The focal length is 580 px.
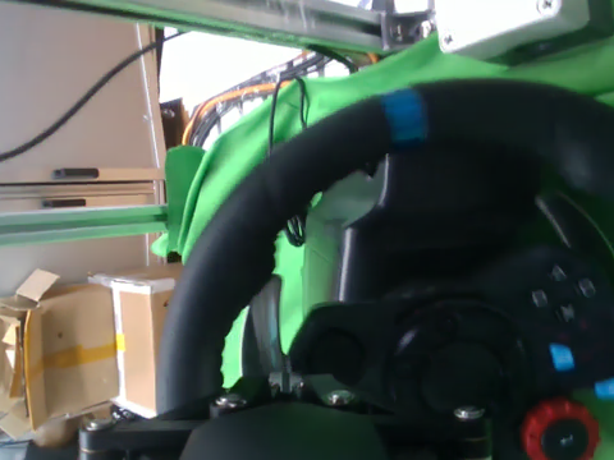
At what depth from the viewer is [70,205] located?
6.166ft

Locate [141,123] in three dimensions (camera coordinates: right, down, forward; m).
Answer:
(-0.581, -0.375, 2.016)

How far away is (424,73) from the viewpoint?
44.2cm

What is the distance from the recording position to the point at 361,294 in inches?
12.94

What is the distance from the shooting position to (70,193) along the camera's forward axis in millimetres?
1878

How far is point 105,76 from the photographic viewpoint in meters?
1.876

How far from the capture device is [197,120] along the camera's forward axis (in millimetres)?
662

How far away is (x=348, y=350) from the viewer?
0.876 feet

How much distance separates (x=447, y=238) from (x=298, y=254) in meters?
0.255

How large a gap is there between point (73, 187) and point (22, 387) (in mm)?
646

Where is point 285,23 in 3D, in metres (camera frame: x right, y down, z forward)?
(-0.013, -0.131, 0.364)

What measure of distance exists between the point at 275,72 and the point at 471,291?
358mm

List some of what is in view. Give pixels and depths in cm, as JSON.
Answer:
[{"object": "red dial", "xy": [558, 423], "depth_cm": 26.6}, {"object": "blue strip", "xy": [403, 115], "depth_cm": 23.5}]

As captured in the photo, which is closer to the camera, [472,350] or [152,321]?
[472,350]

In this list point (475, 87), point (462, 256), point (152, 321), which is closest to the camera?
point (475, 87)

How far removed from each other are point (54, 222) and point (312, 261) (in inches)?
10.62

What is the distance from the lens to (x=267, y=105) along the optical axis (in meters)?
0.544

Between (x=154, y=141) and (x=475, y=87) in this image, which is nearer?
(x=475, y=87)
